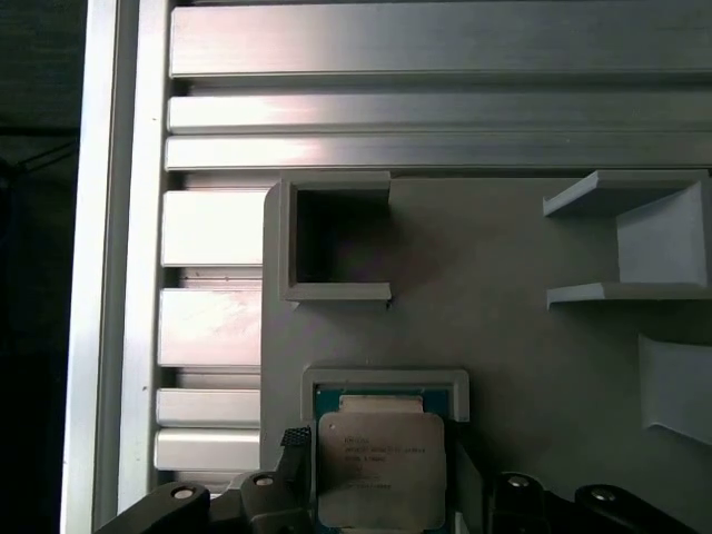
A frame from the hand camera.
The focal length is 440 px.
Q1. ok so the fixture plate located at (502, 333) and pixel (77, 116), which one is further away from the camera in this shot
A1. pixel (77, 116)

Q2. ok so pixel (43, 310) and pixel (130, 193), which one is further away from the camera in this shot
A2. pixel (43, 310)

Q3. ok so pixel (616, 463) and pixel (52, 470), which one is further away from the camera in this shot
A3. pixel (52, 470)

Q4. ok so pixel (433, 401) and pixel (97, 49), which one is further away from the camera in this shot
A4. pixel (97, 49)

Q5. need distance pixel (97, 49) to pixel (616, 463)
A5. 26 cm

